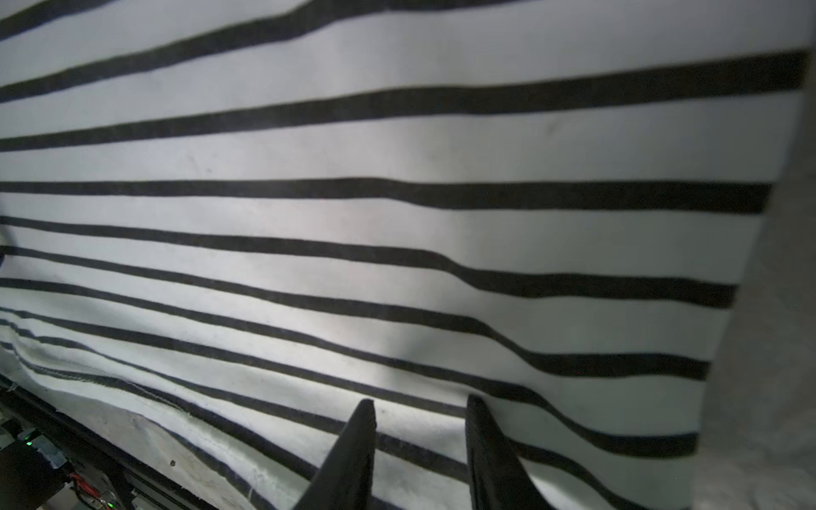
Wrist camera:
The end effector reaches the striped cloth at (x=415, y=204) with its fingertips after moving 0.0cm right, 6.7cm up and 0.4cm forward.
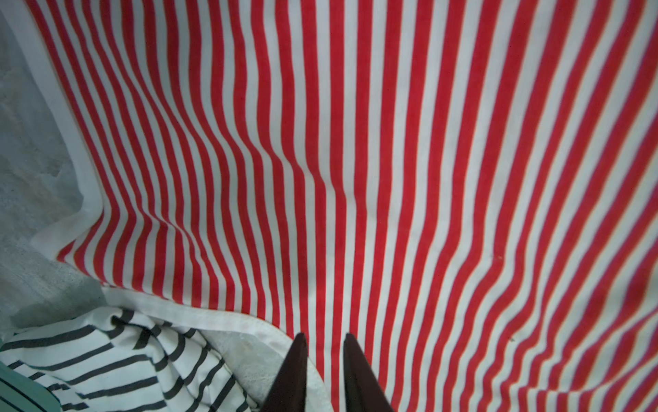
The end effector reaches the striped cloth at (x=387, y=172) with its fingertips after moving 2.8cm right, 5.5cm up and 3.7cm forward.
